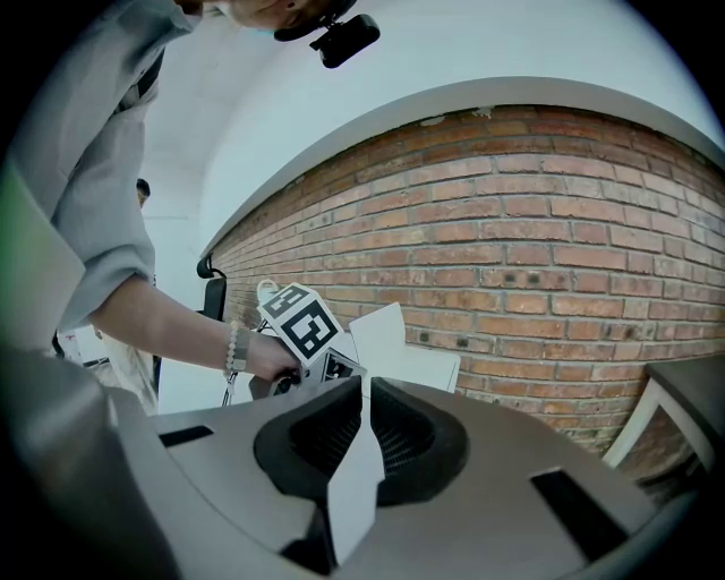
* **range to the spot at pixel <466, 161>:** 37.0 centimetres
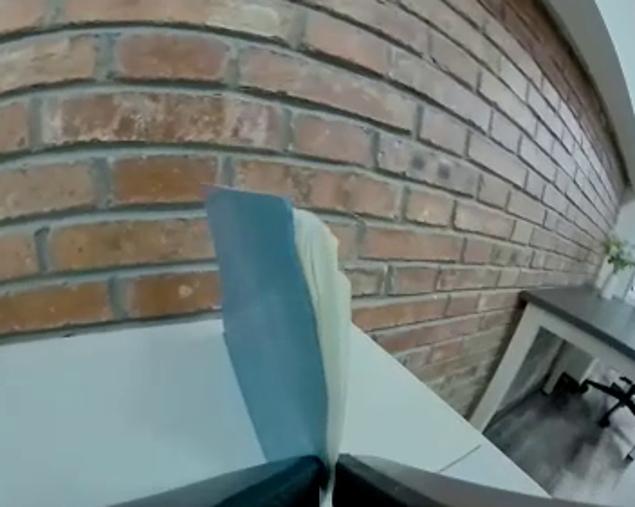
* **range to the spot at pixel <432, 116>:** 39.4 centimetres
